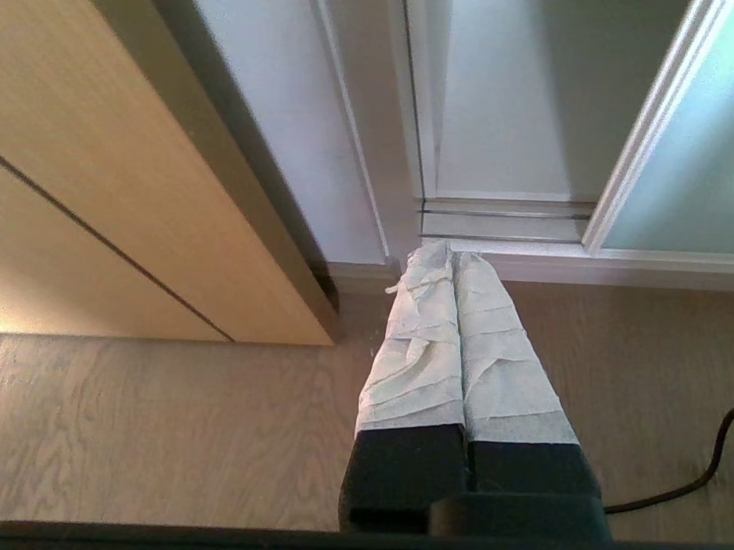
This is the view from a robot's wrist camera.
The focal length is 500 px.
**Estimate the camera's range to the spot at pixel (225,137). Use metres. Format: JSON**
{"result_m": 0.381}

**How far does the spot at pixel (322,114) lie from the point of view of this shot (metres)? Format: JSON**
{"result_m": 0.459}

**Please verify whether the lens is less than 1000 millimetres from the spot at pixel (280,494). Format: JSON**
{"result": true}

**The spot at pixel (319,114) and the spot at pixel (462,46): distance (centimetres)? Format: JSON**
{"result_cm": 51.4}

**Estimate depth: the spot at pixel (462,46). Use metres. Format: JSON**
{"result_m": 0.854}

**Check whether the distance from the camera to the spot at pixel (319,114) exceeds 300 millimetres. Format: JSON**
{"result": true}

